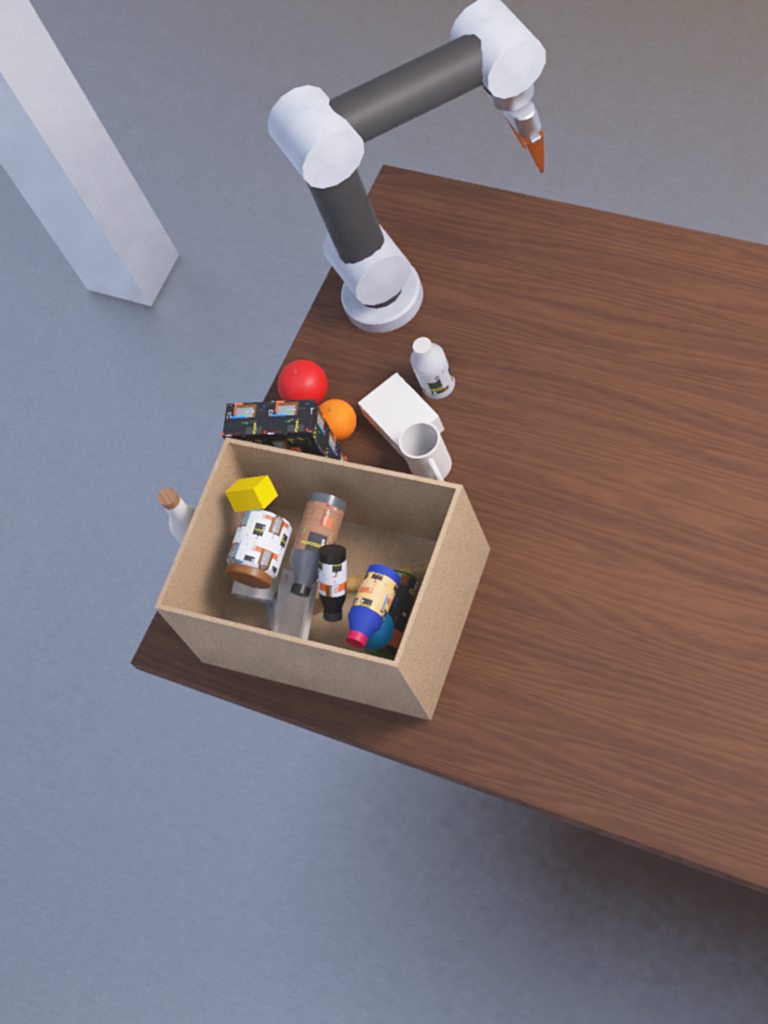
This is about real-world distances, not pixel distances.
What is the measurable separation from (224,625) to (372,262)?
2.244 feet

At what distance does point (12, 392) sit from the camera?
4282mm

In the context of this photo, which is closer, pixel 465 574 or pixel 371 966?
pixel 465 574

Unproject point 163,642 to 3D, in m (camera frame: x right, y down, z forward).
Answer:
(-0.361, 0.214, 2.893)

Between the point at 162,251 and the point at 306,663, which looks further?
the point at 162,251

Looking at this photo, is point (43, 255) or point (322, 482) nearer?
point (322, 482)

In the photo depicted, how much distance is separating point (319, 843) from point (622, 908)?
0.625 m

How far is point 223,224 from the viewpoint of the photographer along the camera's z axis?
4361 millimetres

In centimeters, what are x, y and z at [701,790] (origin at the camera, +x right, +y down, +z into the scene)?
(46.1, 40.4, 256.3)

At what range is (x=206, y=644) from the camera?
275.6 centimetres

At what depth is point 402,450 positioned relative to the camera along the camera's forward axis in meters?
2.845

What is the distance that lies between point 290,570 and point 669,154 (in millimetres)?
1816

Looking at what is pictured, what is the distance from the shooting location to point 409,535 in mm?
2869

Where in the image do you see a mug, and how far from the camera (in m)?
(425, 451), 2.933 m

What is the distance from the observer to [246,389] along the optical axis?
411.8 cm

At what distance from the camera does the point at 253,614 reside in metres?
2.873

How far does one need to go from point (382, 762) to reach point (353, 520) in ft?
2.867

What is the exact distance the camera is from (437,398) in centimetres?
297.8
